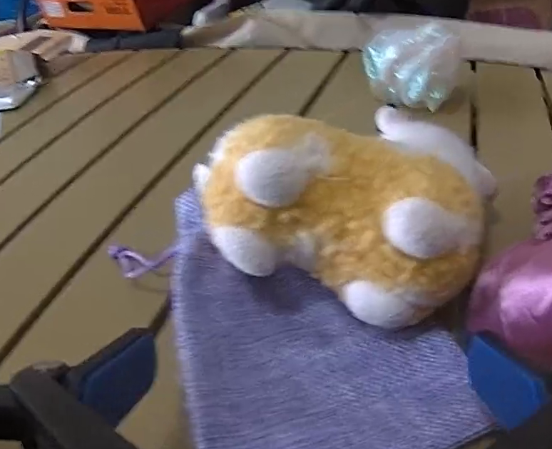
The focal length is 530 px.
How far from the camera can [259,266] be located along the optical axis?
188mm

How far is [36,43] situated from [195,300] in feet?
1.491

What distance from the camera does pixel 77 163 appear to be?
13.53 inches

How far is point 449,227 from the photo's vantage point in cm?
16.4

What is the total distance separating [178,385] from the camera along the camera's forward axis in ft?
0.611

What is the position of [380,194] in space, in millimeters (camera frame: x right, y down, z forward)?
(34, -10, 172)

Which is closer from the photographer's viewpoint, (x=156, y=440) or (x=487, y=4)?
(x=156, y=440)

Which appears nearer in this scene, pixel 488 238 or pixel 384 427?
pixel 384 427

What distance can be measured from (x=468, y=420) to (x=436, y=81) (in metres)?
0.245

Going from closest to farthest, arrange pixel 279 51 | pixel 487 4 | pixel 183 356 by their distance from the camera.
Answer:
pixel 183 356, pixel 279 51, pixel 487 4

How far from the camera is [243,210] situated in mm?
183

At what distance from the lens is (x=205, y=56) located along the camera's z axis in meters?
0.515

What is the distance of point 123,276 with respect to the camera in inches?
9.51

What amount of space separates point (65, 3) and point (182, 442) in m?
0.649

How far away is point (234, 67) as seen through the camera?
1.561 feet

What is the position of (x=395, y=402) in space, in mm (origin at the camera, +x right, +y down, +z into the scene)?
(38, 59, 164)

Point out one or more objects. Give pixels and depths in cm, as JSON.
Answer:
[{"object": "purple drawstring pouch", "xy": [314, 382], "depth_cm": 17.4}, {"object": "crumpled pale green plastic wrapper", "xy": [411, 64], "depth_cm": 33.5}, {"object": "yellow plush toy", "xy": [349, 218], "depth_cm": 17.6}]

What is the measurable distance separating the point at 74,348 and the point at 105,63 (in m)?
0.413
